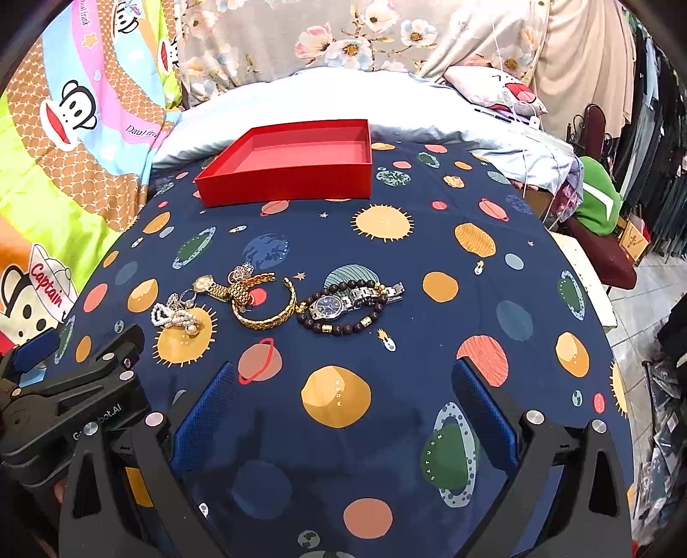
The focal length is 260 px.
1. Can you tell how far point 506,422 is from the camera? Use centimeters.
approx. 6.6 cm
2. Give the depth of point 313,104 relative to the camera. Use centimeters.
approx. 60.0 cm
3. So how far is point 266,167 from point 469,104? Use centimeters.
approx. 87.0 cm
